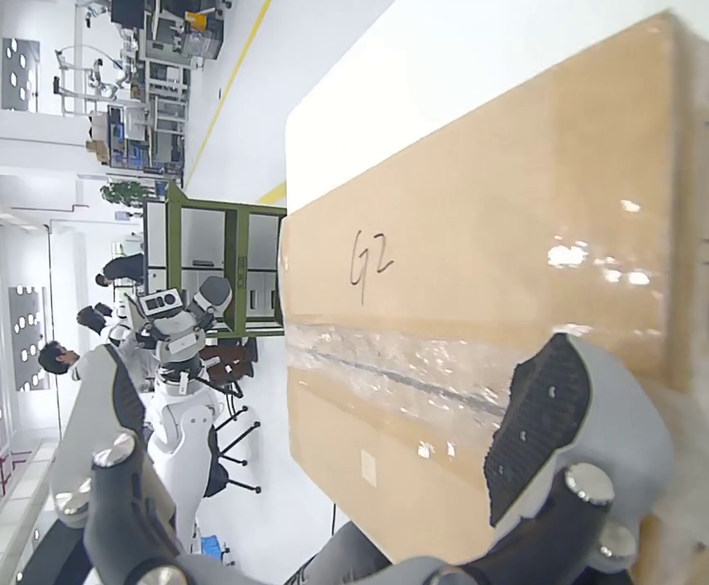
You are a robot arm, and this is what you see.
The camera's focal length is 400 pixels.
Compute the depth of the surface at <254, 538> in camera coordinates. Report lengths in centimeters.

About 308.2 cm from the camera.

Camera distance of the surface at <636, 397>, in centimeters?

Looks like 7.6 cm.

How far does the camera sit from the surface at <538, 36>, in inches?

Somewhere near 12.5 in.

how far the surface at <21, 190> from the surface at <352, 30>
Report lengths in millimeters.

Estimated: 6083 mm.

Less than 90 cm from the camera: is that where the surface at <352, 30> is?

No.

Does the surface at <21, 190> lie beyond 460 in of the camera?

No.

